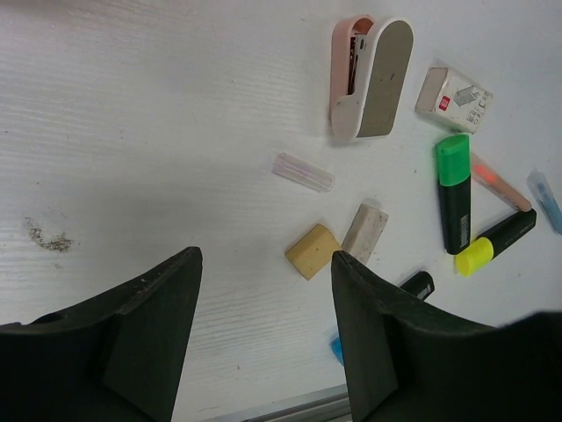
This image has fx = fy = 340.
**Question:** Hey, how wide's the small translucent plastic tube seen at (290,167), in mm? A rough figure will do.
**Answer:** approximately 13 mm

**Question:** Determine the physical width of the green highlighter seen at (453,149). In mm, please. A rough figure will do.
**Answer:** approximately 23 mm

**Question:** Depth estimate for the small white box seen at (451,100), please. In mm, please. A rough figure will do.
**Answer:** approximately 227 mm

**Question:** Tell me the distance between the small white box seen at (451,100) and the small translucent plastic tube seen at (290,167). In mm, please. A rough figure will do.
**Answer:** approximately 120 mm

